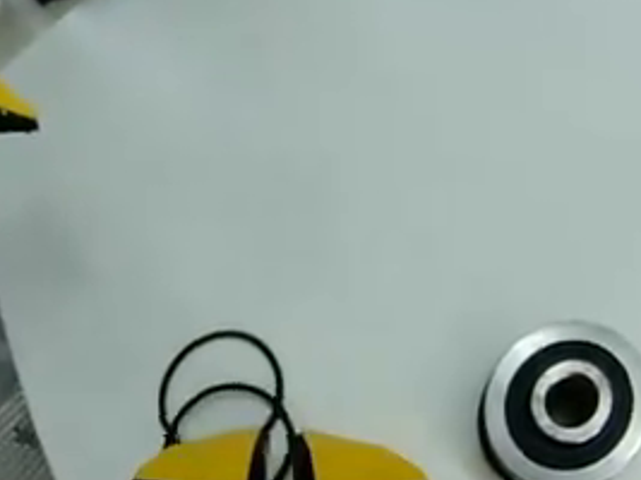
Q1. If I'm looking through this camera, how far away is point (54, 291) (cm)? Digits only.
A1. 20

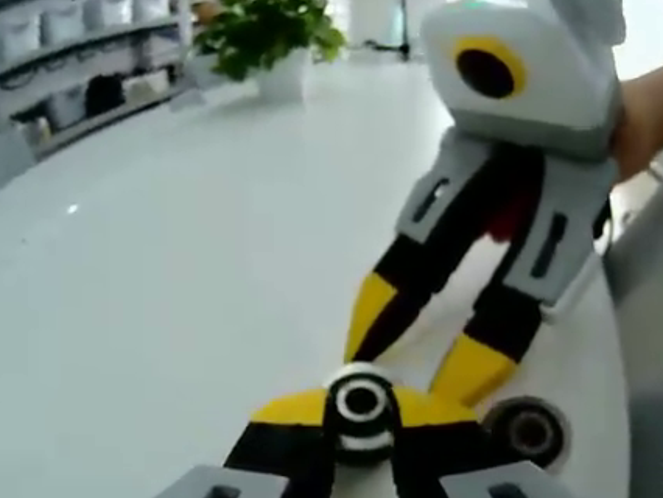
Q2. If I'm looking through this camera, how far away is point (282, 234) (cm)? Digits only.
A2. 26

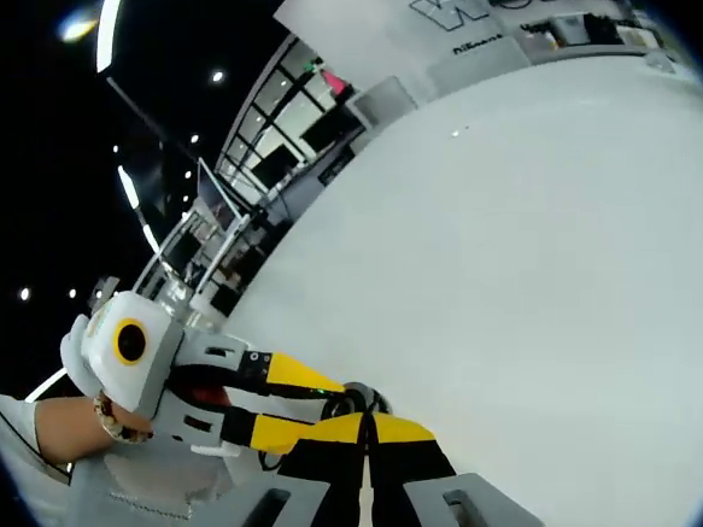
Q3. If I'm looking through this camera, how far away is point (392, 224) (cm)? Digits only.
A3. 29

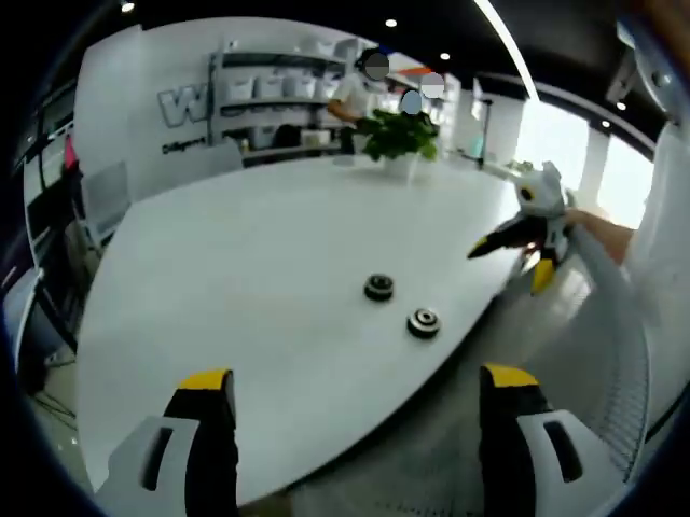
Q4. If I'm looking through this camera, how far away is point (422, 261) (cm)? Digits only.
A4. 38

